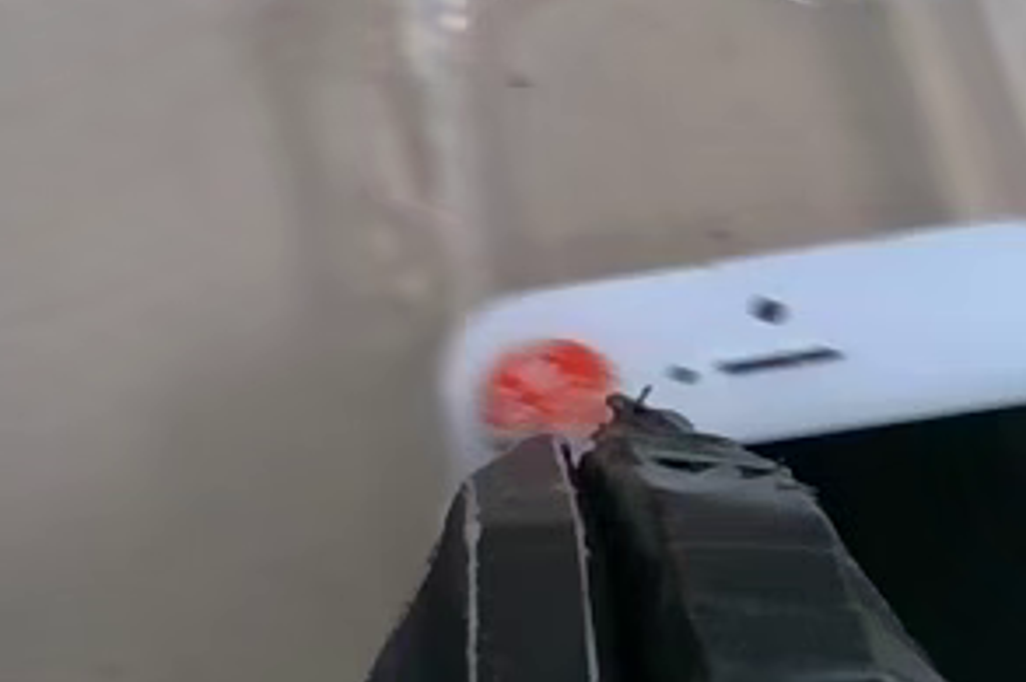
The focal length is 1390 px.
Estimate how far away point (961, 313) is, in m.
0.119
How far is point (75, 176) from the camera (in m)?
0.143
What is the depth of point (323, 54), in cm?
14.4
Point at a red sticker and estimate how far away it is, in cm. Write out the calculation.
Position in the image: (548, 386)
Edges: (484, 388), (614, 388)
Apparent span = 614 − 484 = 130 px
Physical span ≈ 1.1 cm
Distance = focal length × physical span / apparent span = 1390 × 1.1 / 130 = 11.8 cm
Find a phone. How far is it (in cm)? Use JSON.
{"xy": [943, 375], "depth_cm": 11.7}
